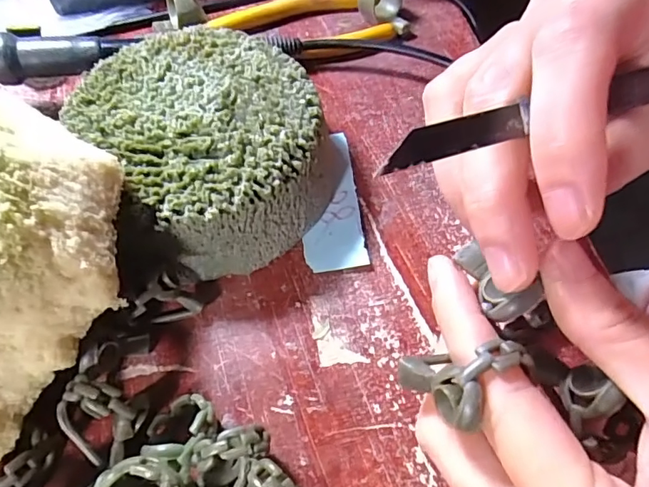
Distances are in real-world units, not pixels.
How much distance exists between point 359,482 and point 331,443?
16 mm

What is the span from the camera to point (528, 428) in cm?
11.2

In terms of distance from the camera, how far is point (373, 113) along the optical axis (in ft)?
0.831

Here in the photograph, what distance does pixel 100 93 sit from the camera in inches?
7.94

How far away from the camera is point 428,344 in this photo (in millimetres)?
193

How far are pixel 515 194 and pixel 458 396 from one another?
0.050 metres

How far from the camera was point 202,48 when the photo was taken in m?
0.215

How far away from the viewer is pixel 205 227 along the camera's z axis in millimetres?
181

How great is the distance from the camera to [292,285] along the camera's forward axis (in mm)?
206

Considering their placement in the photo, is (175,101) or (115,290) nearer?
(115,290)

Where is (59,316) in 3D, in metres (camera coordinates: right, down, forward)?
(-0.079, 0.022, 0.151)

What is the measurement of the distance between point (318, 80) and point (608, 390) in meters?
0.202

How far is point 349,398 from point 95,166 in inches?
4.65

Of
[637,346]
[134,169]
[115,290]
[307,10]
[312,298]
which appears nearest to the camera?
[637,346]

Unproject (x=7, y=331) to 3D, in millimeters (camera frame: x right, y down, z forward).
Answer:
(-91, 25, 146)

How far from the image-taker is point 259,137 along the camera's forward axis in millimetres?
189

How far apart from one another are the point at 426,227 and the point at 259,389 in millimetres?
98

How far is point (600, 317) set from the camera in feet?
0.391

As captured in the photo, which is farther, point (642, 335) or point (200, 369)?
point (200, 369)

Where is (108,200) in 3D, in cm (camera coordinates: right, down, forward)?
(-7.0, -1.4, 16.5)

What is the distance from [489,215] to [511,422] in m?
0.048

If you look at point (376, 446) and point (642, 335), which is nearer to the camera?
point (642, 335)

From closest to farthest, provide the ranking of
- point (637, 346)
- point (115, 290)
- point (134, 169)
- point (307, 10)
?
point (637, 346)
point (115, 290)
point (134, 169)
point (307, 10)
